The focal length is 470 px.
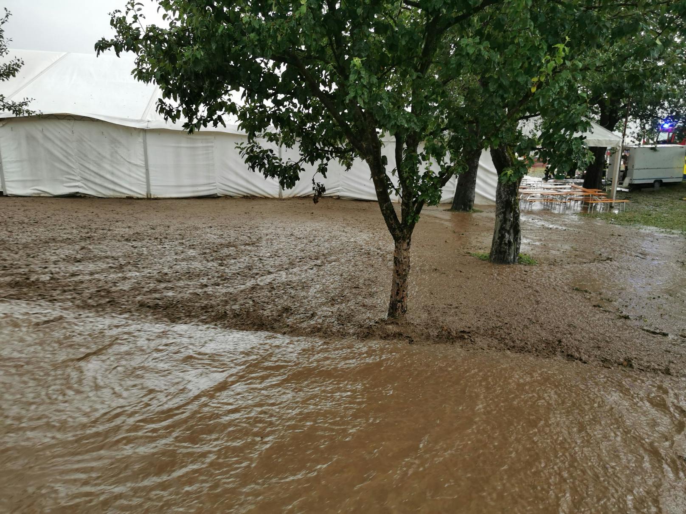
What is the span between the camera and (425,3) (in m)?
3.82

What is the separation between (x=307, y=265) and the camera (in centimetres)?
785

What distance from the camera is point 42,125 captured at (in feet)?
46.2

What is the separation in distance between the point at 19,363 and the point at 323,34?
374 centimetres

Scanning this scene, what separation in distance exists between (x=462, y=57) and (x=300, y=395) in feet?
9.83

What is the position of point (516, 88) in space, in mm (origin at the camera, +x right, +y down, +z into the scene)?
(1465, -1419, 3967)

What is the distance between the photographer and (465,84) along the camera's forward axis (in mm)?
5930

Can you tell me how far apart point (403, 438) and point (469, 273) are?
4924 millimetres

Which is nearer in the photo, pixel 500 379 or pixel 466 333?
pixel 500 379

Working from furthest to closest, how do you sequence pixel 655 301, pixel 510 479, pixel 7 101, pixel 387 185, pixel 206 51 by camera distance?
pixel 7 101, pixel 655 301, pixel 387 185, pixel 206 51, pixel 510 479

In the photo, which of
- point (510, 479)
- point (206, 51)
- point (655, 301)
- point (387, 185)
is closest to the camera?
point (510, 479)

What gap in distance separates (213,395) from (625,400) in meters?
3.37

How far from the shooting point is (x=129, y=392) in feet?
12.1

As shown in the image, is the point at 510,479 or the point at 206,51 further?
the point at 206,51

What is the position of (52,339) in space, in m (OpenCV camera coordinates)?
(-2.78, 0.79, 4.50)

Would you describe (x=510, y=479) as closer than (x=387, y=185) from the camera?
Yes

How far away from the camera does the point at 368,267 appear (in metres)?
7.79

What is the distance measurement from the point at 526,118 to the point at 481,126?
4.23ft

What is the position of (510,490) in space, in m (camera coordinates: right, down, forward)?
(0.99, 1.39, 2.79)

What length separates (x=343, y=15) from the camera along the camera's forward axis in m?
3.76

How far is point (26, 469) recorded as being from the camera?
2760 mm

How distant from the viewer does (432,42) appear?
4414 mm

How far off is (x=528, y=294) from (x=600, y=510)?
4.35m
